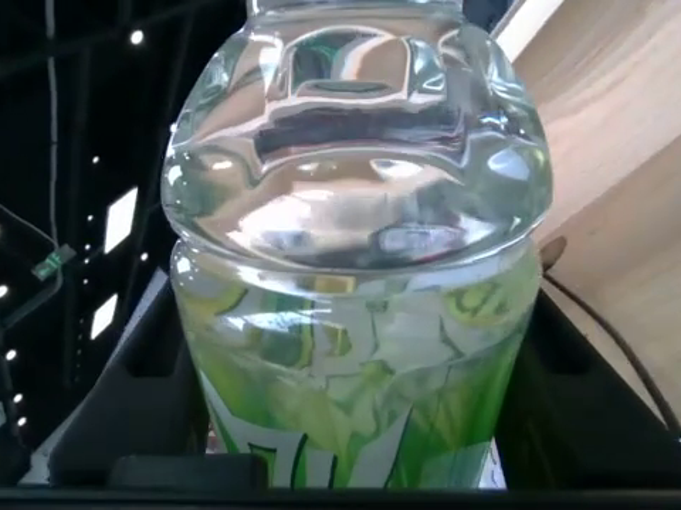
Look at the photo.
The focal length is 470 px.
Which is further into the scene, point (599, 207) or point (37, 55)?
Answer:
Point (37, 55) lies farther out.
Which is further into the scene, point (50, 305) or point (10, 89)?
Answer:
Point (50, 305) lies farther out.
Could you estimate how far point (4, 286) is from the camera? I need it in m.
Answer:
Somewhere near 3.24 meters.
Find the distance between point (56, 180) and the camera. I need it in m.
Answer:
Depth: 3.05 meters.
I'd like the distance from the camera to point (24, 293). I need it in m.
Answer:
About 3.47 meters from the camera.
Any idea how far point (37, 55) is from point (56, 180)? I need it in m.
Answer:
I get 0.91 meters.
